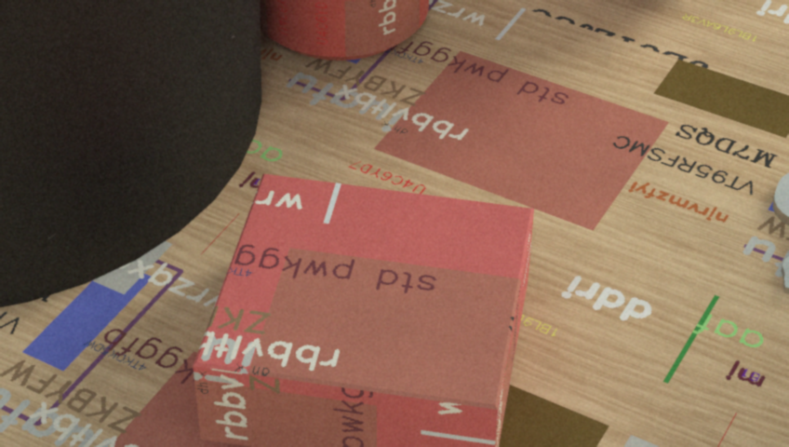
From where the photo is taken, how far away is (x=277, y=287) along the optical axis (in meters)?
0.450

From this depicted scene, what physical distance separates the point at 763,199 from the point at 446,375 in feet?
0.478

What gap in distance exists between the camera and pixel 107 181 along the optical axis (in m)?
0.474

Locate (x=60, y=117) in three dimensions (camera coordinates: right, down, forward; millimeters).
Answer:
(-88, -28, 449)

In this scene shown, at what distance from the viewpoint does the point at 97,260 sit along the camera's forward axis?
491mm

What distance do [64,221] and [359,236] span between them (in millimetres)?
83

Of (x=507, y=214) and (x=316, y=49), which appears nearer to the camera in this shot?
(x=507, y=214)

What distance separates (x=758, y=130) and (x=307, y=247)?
169mm

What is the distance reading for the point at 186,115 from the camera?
1.594 ft

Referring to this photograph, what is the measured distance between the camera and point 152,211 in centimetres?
49.5

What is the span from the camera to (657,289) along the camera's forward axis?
494 millimetres

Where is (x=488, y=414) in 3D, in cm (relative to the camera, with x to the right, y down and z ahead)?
(2.3, 4.7, 42.3)

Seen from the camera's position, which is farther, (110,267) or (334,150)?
(334,150)

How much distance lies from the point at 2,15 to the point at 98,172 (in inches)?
2.52

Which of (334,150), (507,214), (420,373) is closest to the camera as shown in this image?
(420,373)

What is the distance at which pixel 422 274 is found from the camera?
0.455 m

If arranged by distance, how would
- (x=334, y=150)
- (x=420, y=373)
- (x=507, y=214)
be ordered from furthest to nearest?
1. (x=334, y=150)
2. (x=507, y=214)
3. (x=420, y=373)

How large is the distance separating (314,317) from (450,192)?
0.096 m

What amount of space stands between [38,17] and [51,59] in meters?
0.014

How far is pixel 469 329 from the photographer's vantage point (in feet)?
1.443

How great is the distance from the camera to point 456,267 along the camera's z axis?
0.457 metres

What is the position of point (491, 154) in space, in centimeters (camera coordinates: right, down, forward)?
(3.1, -2.2, 53.8)
